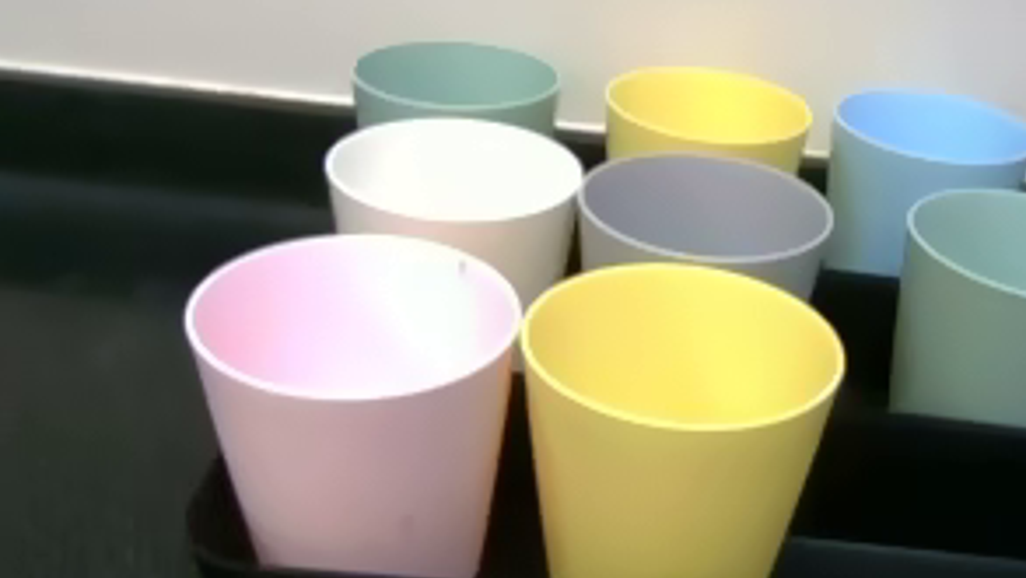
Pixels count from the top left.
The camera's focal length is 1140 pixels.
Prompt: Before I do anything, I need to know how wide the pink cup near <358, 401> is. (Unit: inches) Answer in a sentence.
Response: The real-world width of the pink cup near <358, 401> is close to 2.5 inches.

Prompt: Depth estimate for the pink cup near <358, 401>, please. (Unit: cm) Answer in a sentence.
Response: In this image, the depth of the pink cup near <358, 401> is roughly 23.4 centimeters.

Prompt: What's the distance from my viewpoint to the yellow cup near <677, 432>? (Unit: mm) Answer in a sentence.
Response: The depth of the yellow cup near <677, 432> is 237 millimeters.

